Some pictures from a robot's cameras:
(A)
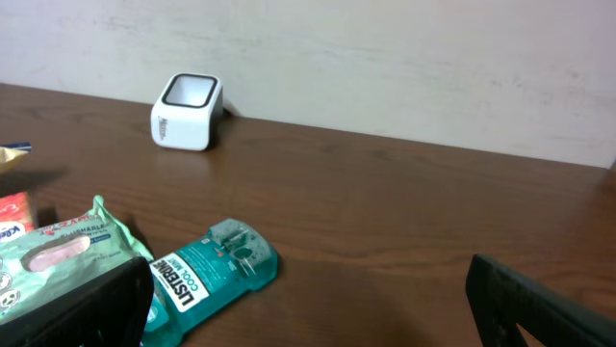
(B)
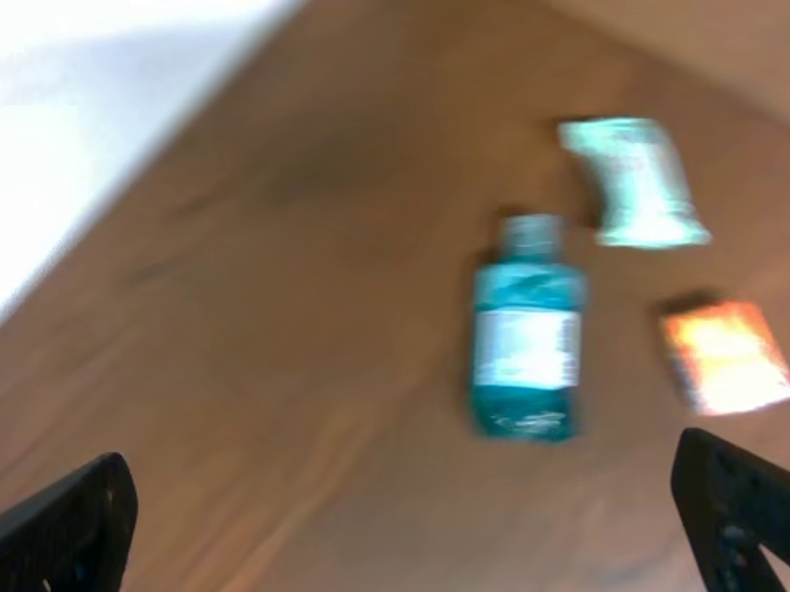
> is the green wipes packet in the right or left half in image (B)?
right
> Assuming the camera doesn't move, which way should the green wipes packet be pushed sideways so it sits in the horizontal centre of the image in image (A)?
right
